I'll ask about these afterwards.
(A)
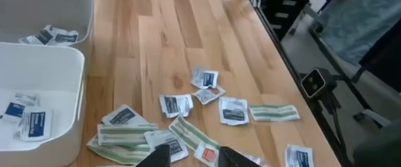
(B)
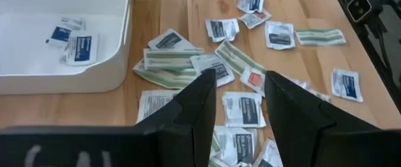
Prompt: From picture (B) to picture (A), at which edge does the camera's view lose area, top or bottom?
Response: bottom

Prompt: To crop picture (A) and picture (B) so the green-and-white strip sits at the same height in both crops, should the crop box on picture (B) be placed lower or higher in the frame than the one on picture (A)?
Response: higher

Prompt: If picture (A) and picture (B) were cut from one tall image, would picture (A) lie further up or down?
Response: up

